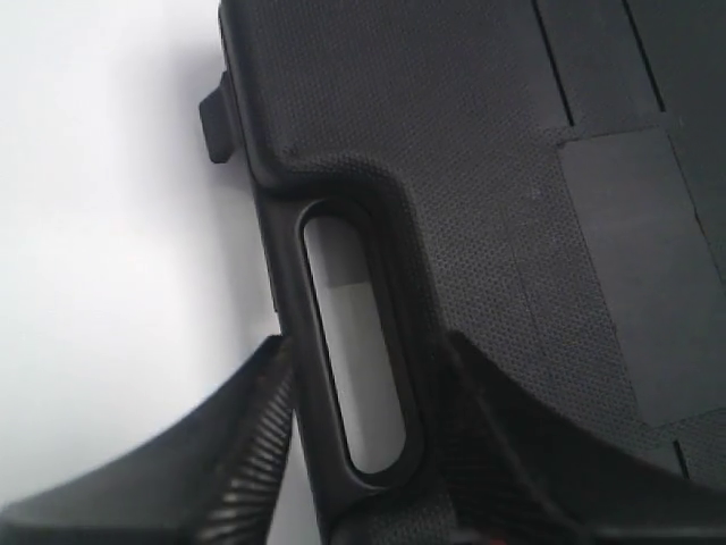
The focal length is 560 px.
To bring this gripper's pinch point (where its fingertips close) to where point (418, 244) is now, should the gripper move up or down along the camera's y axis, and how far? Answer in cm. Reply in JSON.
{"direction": "up", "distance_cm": 3.3}

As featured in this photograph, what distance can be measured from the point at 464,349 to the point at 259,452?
44 mm

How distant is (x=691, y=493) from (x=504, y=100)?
0.515 feet

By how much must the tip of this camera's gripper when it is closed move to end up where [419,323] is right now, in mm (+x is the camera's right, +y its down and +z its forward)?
(17, -7, 60)

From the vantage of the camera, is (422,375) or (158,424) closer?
(422,375)

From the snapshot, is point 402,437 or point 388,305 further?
point 402,437

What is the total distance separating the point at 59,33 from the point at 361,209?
147 mm

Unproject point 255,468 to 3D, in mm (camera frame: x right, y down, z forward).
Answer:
(-15, 31, 79)

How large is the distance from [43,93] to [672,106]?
0.793ft

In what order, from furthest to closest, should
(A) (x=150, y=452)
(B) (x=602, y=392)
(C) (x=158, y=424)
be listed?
(C) (x=158, y=424)
(B) (x=602, y=392)
(A) (x=150, y=452)

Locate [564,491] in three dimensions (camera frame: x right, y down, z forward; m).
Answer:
(0.022, 0.026, 0.061)

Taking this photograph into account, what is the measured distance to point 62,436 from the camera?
0.201 m

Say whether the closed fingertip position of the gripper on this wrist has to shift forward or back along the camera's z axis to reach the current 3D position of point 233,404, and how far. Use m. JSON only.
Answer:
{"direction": "back", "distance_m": 0.034}

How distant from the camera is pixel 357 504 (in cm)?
17.4

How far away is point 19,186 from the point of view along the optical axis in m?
0.215

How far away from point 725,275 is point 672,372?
4.2 cm

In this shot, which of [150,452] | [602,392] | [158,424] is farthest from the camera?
[158,424]

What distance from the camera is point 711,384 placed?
18.6 centimetres

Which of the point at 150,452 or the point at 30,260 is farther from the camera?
the point at 30,260

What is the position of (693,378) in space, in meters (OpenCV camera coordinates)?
(0.109, 0.043, 0.186)

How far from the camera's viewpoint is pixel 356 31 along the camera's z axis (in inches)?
7.54

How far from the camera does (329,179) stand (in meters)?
0.184

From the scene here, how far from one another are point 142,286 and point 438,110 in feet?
0.423

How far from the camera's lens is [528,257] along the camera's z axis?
18.4 centimetres

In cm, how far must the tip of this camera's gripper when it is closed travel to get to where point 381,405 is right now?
10.7

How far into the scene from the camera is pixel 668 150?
204mm

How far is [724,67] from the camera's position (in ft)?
0.720
